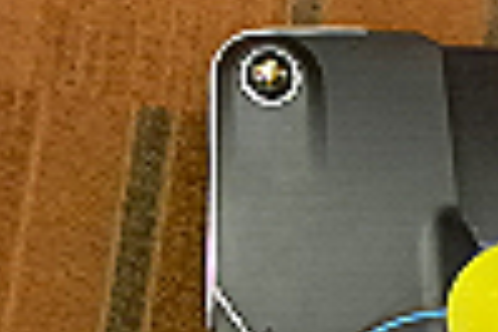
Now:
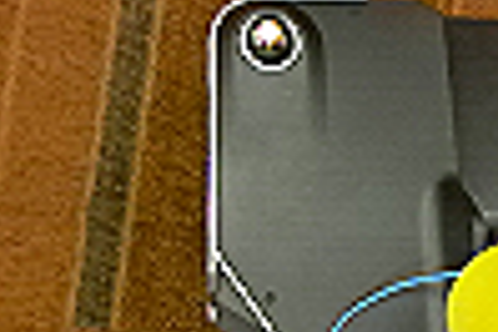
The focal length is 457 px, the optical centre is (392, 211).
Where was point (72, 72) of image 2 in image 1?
[74, 285]
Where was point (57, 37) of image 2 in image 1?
[59, 251]
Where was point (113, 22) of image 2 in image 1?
[115, 231]
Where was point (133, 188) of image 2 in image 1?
out of view
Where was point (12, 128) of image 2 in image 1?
out of view
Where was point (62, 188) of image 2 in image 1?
out of view
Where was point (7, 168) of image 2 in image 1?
out of view
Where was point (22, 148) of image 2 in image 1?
out of view
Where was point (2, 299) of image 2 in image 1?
out of view
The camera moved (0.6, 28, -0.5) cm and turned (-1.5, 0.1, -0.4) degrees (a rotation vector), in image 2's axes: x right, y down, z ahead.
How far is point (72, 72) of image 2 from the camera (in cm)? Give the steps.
Same point in image 1: (74, 285)
Lens distortion: small
Corrected for the turn = (74, 285) rotated by (1.5, -0.1, 0.4) degrees = (74, 271)
Shift in y = 271 - 72 = 199 px
Pixels from centre = 271 - 211 = 60 px
Depth = (focal length × move down - pixels from centre × move ahead) / shift = (457 × 28 - 60 × (-0.5)) / 199 = (12796 - (-30)) / 199 = 12826 / 199 = 64.5 cm
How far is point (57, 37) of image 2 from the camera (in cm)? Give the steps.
Same point in image 1: (59, 251)
Lens distortion: small
Corrected for the turn = (59, 251) rotated by (1.5, -0.1, 0.4) degrees = (58, 237)
Shift in y = 237 - 37 = 200 px
Pixels from centre = 237 - 211 = 26 px
Depth = (focal length × move down - pixels from centre × move ahead) / shift = (457 × 28 - 26 × (-0.5)) / 200 = (12796 - (-13)) / 200 = 12809 / 200 = 64.0 cm
